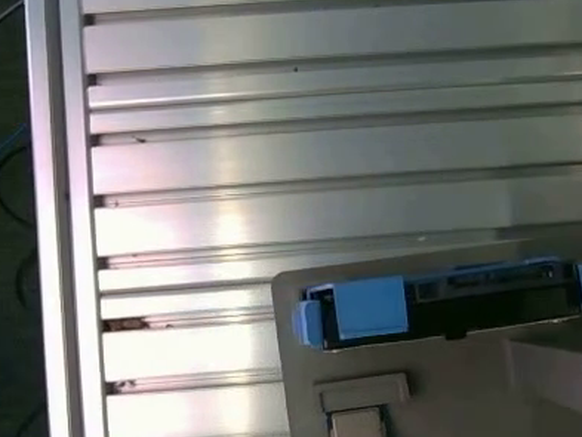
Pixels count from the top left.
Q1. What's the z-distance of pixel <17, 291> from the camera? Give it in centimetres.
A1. 122.7 centimetres.

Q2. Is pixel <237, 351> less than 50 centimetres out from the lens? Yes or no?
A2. Yes.

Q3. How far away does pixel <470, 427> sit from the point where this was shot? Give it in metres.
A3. 0.352 metres.

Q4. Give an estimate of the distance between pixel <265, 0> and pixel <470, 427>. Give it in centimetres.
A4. 30.7 centimetres.

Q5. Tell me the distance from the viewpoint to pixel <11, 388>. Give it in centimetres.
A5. 119.9 centimetres.

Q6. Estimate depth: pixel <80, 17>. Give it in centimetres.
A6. 40.5 centimetres.

